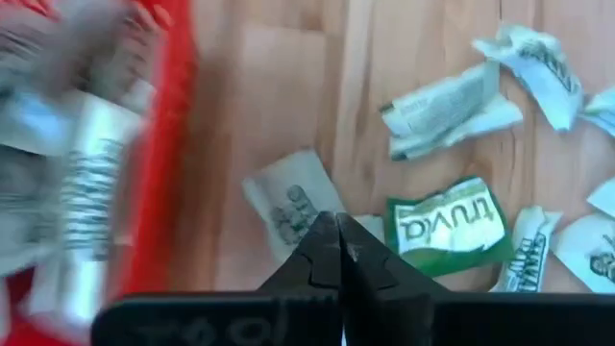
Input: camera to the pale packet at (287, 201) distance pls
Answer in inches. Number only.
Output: 5.2
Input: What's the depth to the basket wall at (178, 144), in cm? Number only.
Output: 12.5
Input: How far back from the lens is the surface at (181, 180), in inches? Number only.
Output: 5.1
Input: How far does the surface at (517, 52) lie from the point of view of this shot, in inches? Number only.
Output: 5.4
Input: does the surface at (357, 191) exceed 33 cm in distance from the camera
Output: No
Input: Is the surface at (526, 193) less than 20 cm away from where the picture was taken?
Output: Yes
